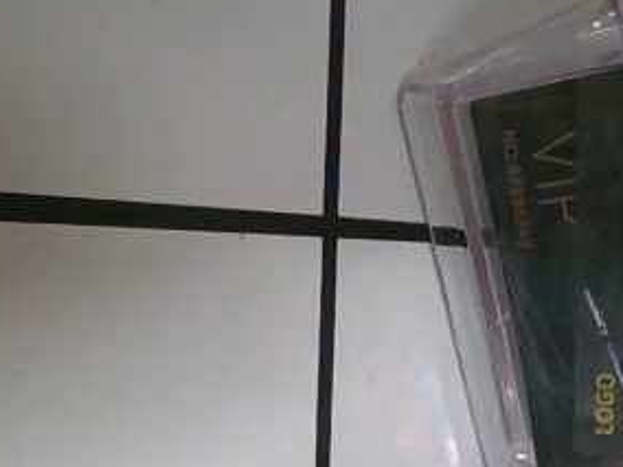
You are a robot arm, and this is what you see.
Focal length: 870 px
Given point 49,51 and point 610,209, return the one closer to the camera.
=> point 49,51
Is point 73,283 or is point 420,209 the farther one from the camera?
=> point 420,209
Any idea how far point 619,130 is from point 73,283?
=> ~101mm
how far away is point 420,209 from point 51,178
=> ~81mm
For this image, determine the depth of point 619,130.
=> ~161mm
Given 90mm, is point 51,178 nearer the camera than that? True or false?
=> false
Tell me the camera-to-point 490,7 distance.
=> ~197mm
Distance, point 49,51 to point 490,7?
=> ~107mm
